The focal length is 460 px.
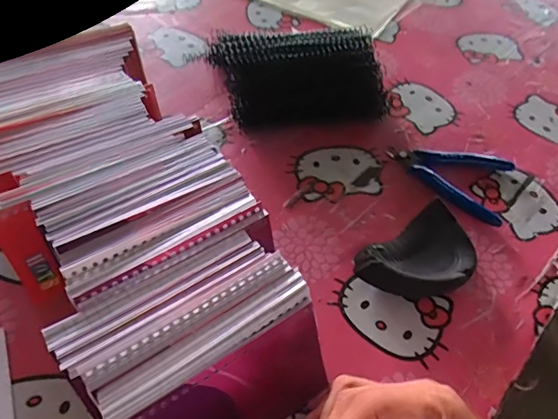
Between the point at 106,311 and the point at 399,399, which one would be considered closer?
the point at 399,399

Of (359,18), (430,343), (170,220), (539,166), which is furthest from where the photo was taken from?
(359,18)

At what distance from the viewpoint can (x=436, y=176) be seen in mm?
437

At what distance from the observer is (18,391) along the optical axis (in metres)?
0.302

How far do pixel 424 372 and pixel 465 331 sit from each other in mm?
50

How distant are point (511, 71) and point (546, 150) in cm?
13.6

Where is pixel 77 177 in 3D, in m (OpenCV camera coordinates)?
(-0.144, -0.023, 0.328)

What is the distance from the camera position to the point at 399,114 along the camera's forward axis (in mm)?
507

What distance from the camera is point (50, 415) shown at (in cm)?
29.5

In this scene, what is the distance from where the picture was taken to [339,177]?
440 millimetres

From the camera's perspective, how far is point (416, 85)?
53.7 centimetres

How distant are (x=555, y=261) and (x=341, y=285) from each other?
19.2 cm

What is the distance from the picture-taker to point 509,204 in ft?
1.421

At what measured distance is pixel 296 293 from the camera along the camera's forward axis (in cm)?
28.0

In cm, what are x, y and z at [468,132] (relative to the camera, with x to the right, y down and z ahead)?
(20.3, -8.2, 49.0)

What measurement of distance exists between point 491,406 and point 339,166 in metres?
0.238

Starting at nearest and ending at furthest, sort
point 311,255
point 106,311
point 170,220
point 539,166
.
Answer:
point 106,311, point 170,220, point 311,255, point 539,166

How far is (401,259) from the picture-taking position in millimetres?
374

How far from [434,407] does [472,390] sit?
0.126 meters

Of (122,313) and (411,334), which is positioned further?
(411,334)

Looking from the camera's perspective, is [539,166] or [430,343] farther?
[539,166]

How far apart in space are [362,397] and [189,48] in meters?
0.463

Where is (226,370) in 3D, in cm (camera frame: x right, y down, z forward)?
(-3.0, 9.2, 26.0)
